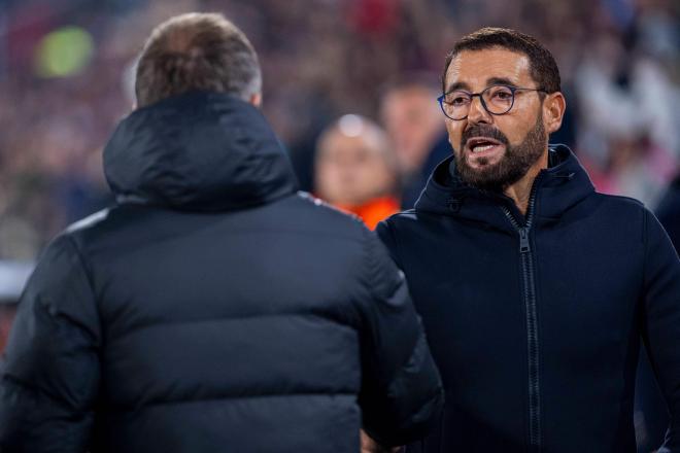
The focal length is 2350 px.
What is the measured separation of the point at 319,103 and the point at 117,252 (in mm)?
15566

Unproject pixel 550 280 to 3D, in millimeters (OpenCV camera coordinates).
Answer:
(532, 136, 5918)

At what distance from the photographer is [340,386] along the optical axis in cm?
479

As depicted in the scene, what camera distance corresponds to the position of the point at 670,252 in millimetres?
6023

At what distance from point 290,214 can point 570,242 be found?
136cm

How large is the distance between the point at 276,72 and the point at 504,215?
1615 centimetres

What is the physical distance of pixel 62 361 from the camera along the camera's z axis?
4559mm

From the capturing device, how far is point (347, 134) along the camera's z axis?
11.7 m

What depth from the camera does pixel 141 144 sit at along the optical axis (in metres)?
4.67

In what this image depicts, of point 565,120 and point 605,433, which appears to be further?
point 565,120

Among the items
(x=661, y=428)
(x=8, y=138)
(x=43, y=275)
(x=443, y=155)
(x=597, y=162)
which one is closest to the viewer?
(x=43, y=275)

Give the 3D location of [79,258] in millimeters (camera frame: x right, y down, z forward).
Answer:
(-516, 64, 4648)

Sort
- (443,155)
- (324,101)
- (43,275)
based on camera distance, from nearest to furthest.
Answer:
(43,275) < (443,155) < (324,101)

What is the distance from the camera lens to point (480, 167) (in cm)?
614

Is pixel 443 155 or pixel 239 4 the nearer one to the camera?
pixel 443 155

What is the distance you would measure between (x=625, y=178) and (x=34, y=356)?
34.6ft

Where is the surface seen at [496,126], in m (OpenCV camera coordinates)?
(0.41, -0.26, 6.17)

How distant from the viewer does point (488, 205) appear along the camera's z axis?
608cm

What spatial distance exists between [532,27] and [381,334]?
38.4 ft

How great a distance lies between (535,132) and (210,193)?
181 cm

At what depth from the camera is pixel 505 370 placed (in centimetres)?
577

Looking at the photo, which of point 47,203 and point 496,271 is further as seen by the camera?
point 47,203

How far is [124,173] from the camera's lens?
4707 millimetres
